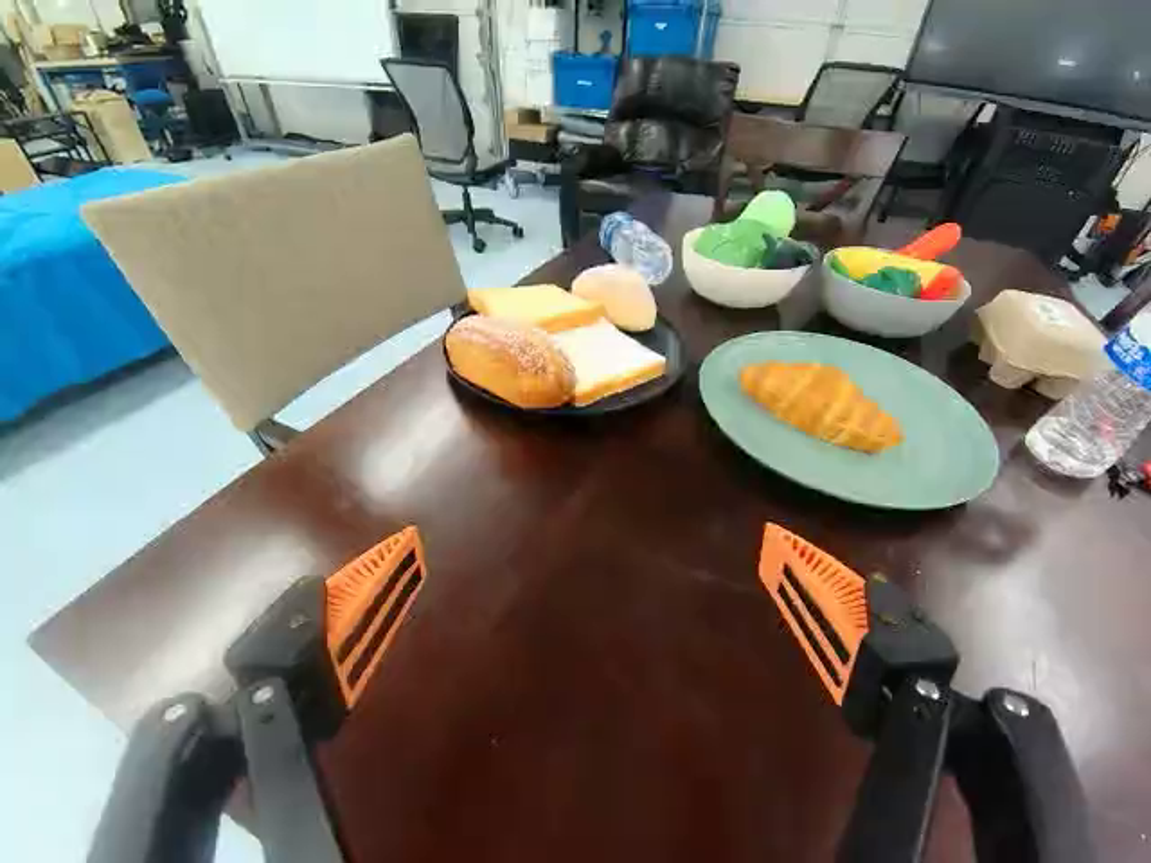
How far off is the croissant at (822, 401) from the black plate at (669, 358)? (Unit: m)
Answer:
Around 0.159 metres.
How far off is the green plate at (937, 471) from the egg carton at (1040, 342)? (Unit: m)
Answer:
Around 0.231 metres.
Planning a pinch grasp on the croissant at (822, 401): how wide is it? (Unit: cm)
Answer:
Somewhere near 6.4 centimetres.
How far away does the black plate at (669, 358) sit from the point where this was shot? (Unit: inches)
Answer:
Maybe 18.3 inches.
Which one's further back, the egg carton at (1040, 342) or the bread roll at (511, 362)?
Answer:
The egg carton, it's more distant.
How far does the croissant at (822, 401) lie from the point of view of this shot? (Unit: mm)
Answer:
372 millimetres from the camera.
